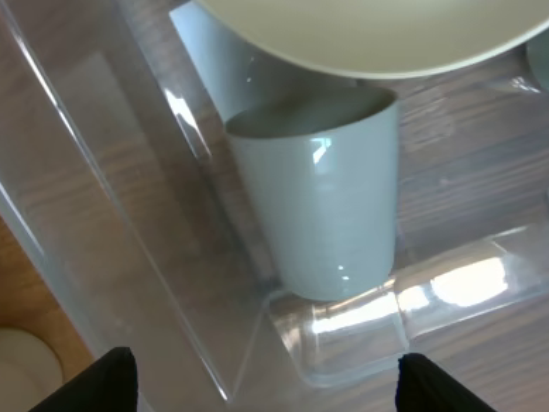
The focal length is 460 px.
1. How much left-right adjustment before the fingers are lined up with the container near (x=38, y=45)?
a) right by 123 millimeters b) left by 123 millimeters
b
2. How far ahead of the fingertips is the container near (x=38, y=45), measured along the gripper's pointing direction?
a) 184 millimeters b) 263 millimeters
a
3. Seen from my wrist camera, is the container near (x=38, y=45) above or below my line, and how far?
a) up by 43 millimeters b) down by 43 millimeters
a
